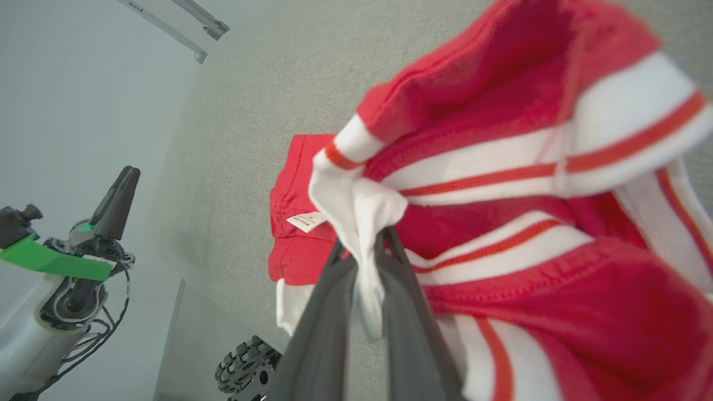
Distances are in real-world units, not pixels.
Point 110,221 and point 371,26 are 38.4 cm apart.
Point 345,24 is at a depth of 31.8 cm.
Looking through the camera, point 345,91 is about 28.5 cm away.
From where the picture was taken, point 262,308 is about 29.3 cm away.
